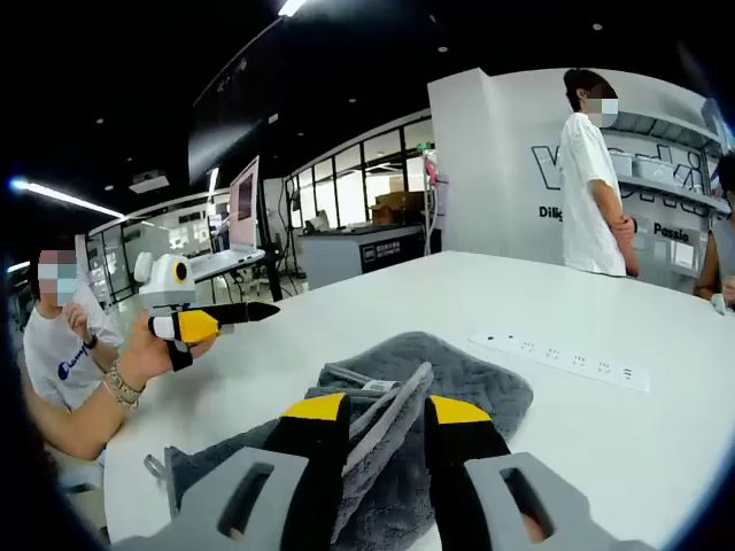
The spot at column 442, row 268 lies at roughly 79 centimeters from the camera.
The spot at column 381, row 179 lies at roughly 394 centimeters from the camera.
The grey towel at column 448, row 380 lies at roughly 23 centimeters from the camera.
